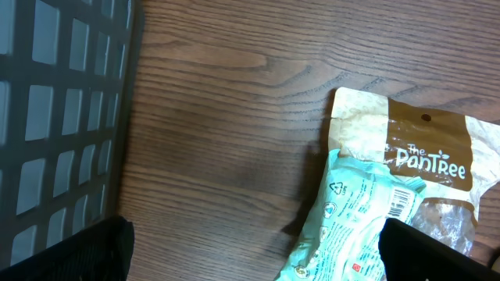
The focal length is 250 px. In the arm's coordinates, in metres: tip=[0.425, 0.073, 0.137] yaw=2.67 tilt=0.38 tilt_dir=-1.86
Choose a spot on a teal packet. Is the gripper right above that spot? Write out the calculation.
Teal packet: at (363, 196)
Going straight down, the gripper lands at: (260, 164)
Offset right in the picture ≈ 0.076 m
Offset up in the picture ≈ -0.012 m
Picture right, in the arm's axes = (cos(yaw), sin(yaw)) = (cos(2.67), sin(2.67)) = (-0.891, 0.454)
Picture up, in the arm's axes = (-sin(yaw), cos(yaw)) = (-0.454, -0.891)
Move = offset right × picture right + offset up × picture up = 0.076 × (-0.891, 0.454) + (-0.012) × (-0.454, -0.891) = (-0.062, 0.045) m
Target = tip + move = (0.425, 0.073) + (-0.062, 0.045) = (0.363, 0.118) m
Length of the move = √((-0.062)² + 0.045²) = 0.077 m
Lined up (within 0.02 m)? 0.077 ≥ 0.02, so no
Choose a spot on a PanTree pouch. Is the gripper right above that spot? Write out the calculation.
PanTree pouch: at (434, 144)
Going straight down, the gripper lands at: (260, 164)
Offset right in the picture ≈ 0.136 m
Offset up in the picture ≈ 0.023 m
Picture right, in the arm's axes = (cos(yaw), sin(yaw)) = (cos(2.67), sin(2.67)) = (-0.891, 0.454)
Picture up, in the arm's axes = (-sin(yaw), cos(yaw)) = (-0.454, -0.891)
Move = offset right × picture right + offset up × picture up = 0.136 × (-0.891, 0.454) + 0.023 × (-0.454, -0.891) = (-0.132, 0.041) m
Target = tip + move = (0.425, 0.073) + (-0.132, 0.041) = (0.293, 0.114) m
Length of the move = √((-0.132)² + 0.041²) = 0.138 m
Lined up (within 0.02 m)? 0.138 ≥ 0.02, so no
